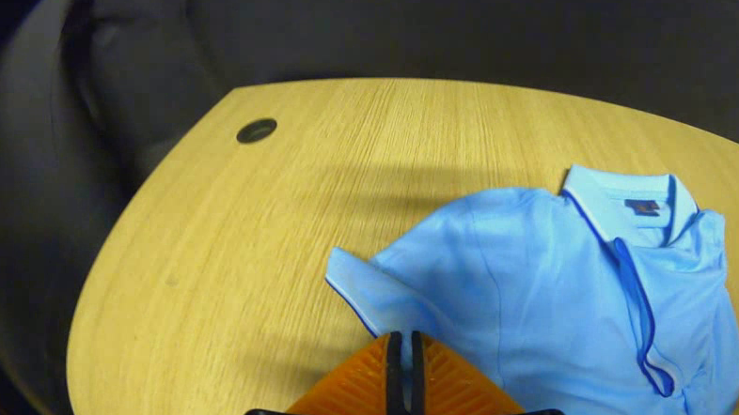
(1) Range to the spot at (151, 238)?
Solution: 10.6 in.
(2) distance from camera to the spot at (460, 53)?
Solution: 13.6 in.
(3) Which would the camera see as farther away: the spot at (534, 144) or the spot at (414, 241)?
Solution: The spot at (534, 144).
